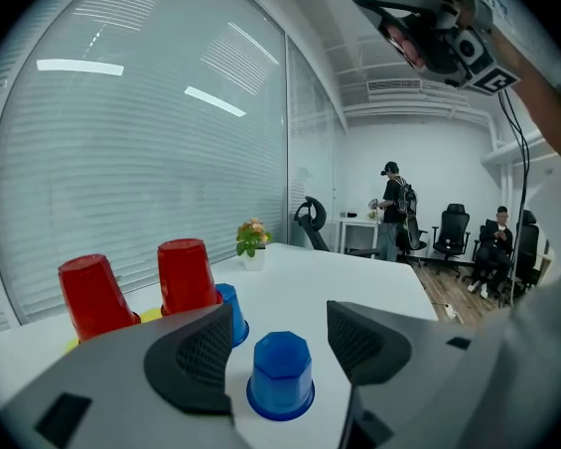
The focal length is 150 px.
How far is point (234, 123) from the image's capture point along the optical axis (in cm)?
49.1

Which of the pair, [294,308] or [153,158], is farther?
[153,158]

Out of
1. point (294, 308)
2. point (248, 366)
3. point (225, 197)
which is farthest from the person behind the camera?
point (225, 197)

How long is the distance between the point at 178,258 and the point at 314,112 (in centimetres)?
141.2

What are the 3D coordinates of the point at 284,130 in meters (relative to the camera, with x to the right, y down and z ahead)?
(0.021, -0.516, 0.747)

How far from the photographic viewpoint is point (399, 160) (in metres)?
2.133

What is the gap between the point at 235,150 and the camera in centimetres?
51.3

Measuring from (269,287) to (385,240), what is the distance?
211.6 cm

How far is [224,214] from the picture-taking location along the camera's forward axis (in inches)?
19.78

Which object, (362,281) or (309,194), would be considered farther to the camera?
(309,194)

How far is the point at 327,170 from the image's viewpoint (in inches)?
54.94

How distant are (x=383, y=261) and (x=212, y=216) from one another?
1.993 ft

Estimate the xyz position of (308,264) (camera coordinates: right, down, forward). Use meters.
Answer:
(0.087, 0.126, 0.450)

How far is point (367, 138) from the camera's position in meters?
2.320

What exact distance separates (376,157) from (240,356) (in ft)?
10.250

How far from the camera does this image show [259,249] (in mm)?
384

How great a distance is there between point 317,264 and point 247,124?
597mm

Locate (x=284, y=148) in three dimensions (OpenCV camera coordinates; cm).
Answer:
(2.1, -41.1, 76.1)

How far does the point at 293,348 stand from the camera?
0.318ft

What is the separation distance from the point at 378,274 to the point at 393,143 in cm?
297.3

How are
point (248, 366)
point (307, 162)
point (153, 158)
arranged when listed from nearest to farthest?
point (248, 366) → point (153, 158) → point (307, 162)

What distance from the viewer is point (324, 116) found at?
128.8 centimetres

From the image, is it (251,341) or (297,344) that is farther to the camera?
(251,341)
